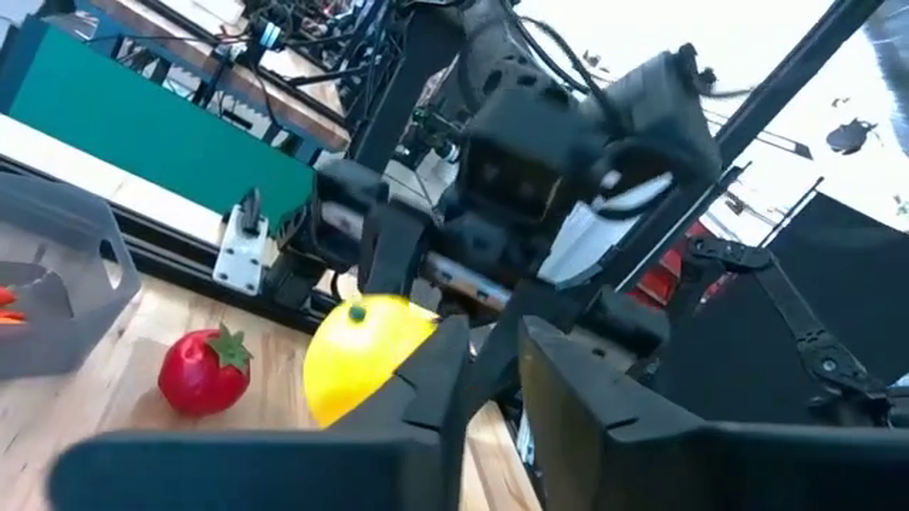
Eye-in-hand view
[request] Were the wrist camera rolled upside down about its lens axis, would the red fruit @ (203, 376) show up to the right or left of the yellow fruit @ (377, 327)?
[reply] Right
[request] Seen from the camera, is the motion left or right when the hand shifts sideways from where the yellow fruit @ (377, 327) is to where the red fruit @ (203, 376) is?
[reply] Left
[request] After exchanging the positions of the red fruit @ (203, 376) and the yellow fruit @ (377, 327), would the camera see the yellow fruit @ (377, 327) as the more distant of the two?
[reply] Yes
